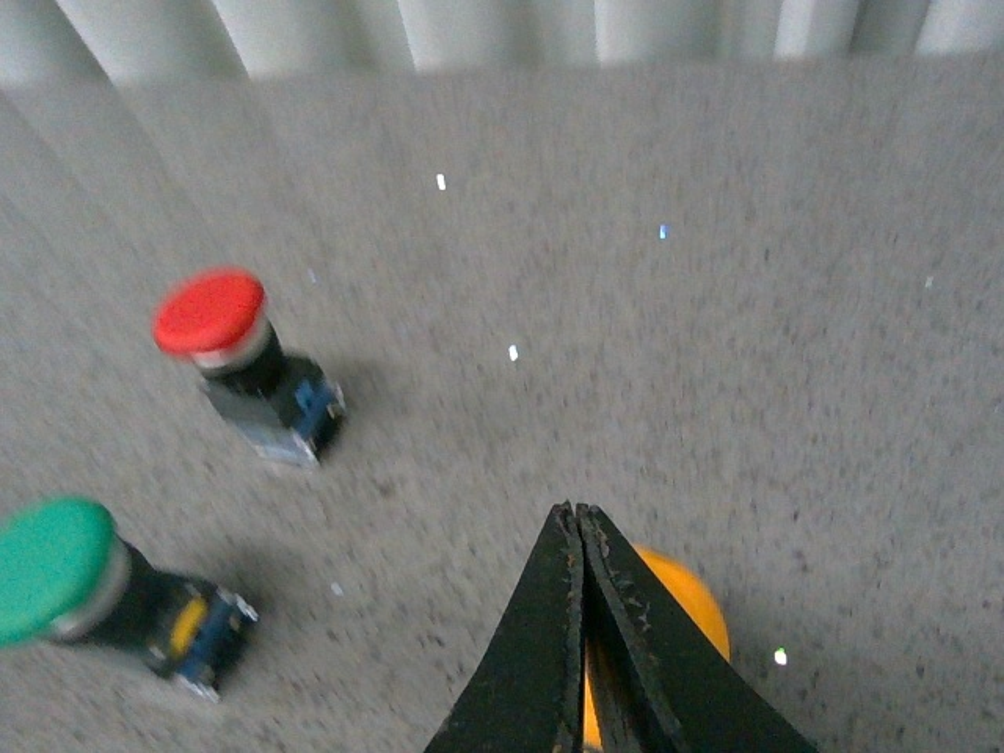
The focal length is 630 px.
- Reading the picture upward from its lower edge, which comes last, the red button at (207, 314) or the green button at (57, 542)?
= the red button
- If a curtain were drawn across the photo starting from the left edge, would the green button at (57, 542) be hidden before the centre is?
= yes
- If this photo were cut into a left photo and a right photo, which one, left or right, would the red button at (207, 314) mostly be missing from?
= right
